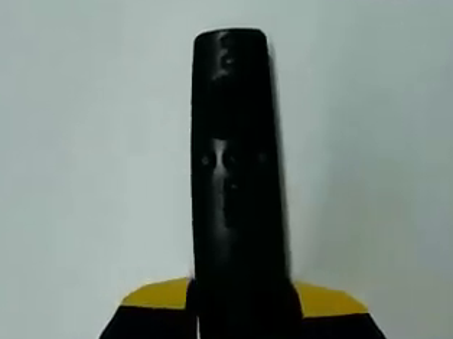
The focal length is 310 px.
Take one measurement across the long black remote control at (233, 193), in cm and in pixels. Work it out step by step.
Actual size ≈ 3.6 cm
Edges: (192, 198), (280, 188)
Apparent size = sqrt((280 - 192)^2 + (198 - 188)^2) = 89 px
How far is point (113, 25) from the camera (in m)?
0.175
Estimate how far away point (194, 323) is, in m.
0.090
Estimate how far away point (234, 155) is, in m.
0.120
